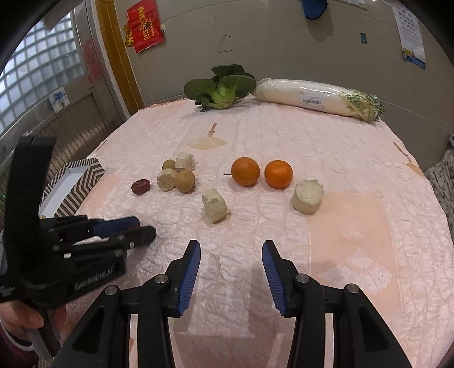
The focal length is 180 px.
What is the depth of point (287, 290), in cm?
6.9
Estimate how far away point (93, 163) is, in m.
0.27
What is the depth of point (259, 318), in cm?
11.1
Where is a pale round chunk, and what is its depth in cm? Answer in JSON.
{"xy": [308, 196], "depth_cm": 15.9}
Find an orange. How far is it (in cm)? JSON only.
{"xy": [278, 171], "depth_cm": 18.3}
